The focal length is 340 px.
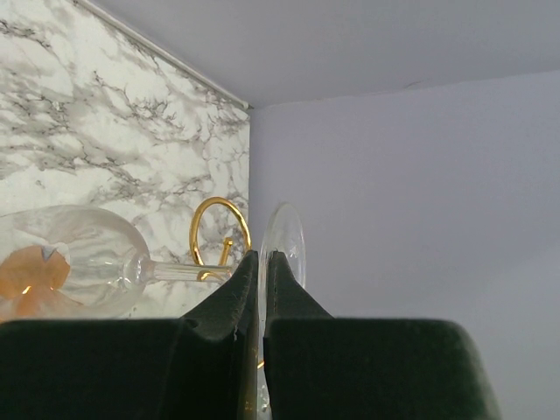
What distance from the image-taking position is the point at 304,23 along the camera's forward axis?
534 mm

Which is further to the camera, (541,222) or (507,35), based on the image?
(541,222)

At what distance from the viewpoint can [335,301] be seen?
32.74 inches

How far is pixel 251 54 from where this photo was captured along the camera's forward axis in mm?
642

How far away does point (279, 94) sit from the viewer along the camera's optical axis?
846mm

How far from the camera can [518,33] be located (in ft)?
1.812

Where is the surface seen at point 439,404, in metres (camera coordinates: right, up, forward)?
(0.013, -0.016, 0.029)

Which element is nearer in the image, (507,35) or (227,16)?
(227,16)

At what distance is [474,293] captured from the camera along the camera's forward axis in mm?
707

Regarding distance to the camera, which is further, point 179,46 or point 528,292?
point 528,292

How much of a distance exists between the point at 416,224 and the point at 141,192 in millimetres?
570

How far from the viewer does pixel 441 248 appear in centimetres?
73.8

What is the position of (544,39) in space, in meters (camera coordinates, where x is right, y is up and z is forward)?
(0.437, 0.291, 0.567)

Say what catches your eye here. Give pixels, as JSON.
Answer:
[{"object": "wine glass", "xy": [80, 263]}]

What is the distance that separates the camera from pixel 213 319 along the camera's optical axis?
0.077m

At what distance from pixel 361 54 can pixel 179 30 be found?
325mm

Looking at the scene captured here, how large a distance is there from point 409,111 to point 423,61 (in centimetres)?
13.7

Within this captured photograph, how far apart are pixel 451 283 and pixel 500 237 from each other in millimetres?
137
